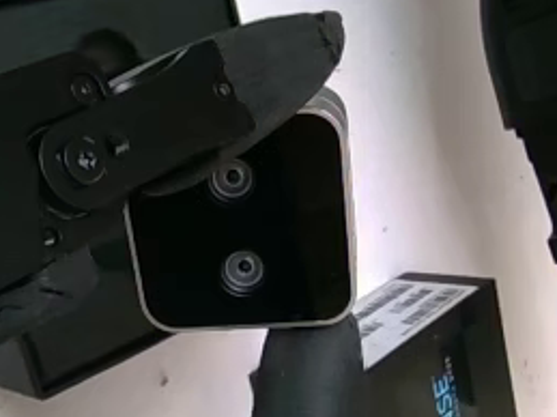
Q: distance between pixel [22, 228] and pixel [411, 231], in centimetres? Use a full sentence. Measured point to point, pixel [22, 228] and pixel [411, 231] are 26.9 centimetres apart.
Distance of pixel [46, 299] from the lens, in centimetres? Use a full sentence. Pixel [46, 299] appears at a camera distance of 9.1 centimetres.
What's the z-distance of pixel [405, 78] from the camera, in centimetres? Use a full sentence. From the viewpoint of this photo, pixel [405, 78] is 33.7 centimetres away.
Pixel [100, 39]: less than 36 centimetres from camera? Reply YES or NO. YES
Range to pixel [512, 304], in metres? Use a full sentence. Relative to the camera, pixel [512, 304] sits at a depth of 0.395 metres.
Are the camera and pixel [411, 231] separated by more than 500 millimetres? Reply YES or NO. NO
